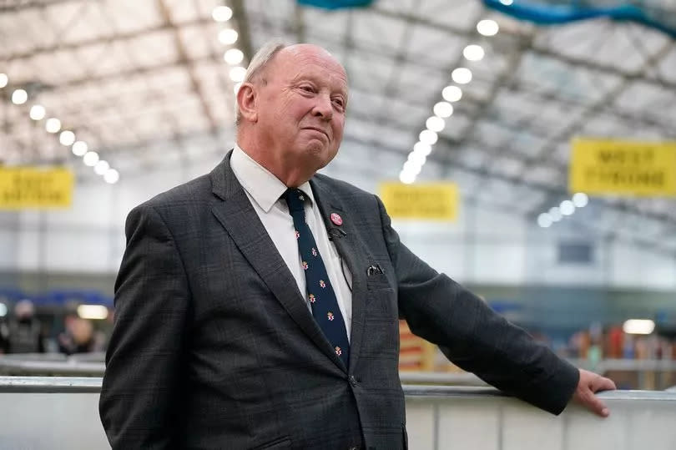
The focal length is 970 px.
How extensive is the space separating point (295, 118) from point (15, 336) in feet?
37.0

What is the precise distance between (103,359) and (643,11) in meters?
6.73

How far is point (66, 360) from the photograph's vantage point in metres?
7.84

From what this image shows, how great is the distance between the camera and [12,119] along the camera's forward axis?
26.2 metres

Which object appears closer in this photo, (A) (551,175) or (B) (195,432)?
(B) (195,432)

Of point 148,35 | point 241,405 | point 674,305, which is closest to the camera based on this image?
point 241,405

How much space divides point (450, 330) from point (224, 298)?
656 mm

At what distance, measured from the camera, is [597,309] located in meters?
33.5

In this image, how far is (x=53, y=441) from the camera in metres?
2.74

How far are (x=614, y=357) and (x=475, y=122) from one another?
8.72m

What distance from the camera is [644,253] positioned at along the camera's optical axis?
34406 mm

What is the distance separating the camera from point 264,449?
197 cm

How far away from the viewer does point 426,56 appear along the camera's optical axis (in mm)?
20719

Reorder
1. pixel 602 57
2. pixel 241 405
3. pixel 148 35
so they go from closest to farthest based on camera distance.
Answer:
pixel 241 405 → pixel 602 57 → pixel 148 35

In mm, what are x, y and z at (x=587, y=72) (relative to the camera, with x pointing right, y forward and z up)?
(4797, 18625, 2941)

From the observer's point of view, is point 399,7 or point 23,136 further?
point 23,136

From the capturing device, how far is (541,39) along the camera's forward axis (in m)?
17.3

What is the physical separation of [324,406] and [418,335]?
0.55m

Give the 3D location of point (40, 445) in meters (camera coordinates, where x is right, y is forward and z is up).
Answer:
(-0.84, 2.74, -0.62)

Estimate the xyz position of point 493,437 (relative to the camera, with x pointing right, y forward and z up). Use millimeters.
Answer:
(451, 2803, -617)

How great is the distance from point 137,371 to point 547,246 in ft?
108

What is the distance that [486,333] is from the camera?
2.43 meters

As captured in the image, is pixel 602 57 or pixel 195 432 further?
pixel 602 57
